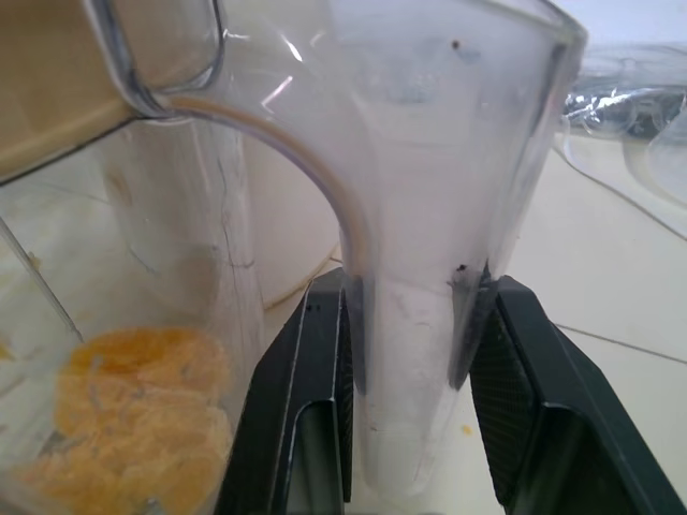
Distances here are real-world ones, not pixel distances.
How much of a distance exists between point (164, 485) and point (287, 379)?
0.308ft

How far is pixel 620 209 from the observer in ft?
1.043

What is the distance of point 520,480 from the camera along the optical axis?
0.211 feet

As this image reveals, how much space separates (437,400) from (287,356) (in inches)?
1.53

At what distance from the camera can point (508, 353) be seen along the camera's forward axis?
67 millimetres

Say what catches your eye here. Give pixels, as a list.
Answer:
- orange segments [139, 430]

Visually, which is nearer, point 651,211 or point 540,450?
point 540,450

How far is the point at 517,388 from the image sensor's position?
0.064 metres

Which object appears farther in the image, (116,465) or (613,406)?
(116,465)

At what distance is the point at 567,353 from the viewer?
0.219 feet

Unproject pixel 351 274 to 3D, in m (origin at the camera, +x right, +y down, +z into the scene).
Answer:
(0.002, 0.003, 0.076)

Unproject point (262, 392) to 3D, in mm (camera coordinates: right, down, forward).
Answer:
(-11, 20, 61)

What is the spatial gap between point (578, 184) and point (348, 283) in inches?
13.06

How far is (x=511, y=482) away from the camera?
0.066m

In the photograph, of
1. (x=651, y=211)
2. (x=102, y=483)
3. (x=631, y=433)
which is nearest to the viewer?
(x=631, y=433)

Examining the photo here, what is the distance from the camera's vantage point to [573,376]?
63 millimetres

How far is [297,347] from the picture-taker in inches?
2.61
